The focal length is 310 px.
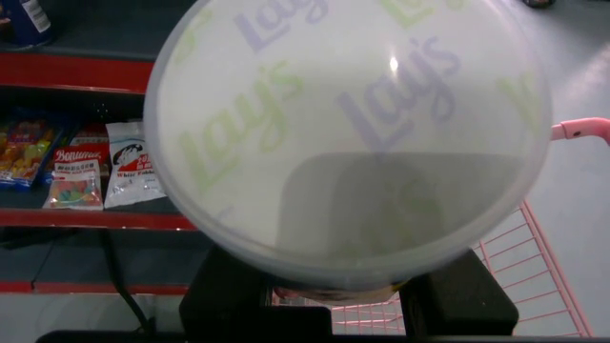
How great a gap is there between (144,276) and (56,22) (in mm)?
821

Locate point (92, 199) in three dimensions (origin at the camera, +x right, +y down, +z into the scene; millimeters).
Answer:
(-475, 59, 708)

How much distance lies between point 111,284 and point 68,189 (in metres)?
0.437

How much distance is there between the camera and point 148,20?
0.438m

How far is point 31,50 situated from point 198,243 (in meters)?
0.786

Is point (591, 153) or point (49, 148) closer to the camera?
point (49, 148)

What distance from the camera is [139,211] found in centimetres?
71.4

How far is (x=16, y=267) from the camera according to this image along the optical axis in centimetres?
101.1

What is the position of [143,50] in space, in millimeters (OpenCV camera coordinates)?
(-199, -154, 390)

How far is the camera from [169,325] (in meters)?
1.002

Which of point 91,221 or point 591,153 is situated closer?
point 91,221

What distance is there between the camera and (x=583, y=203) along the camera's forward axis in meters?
1.486

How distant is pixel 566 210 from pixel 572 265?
274 mm

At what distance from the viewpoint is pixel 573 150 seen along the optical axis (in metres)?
1.638

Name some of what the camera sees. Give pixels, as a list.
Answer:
- clear-lidded can (353,133)

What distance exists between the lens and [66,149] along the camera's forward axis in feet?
2.467

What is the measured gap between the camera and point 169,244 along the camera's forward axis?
1.056 metres

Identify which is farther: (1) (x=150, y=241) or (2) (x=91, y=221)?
(1) (x=150, y=241)
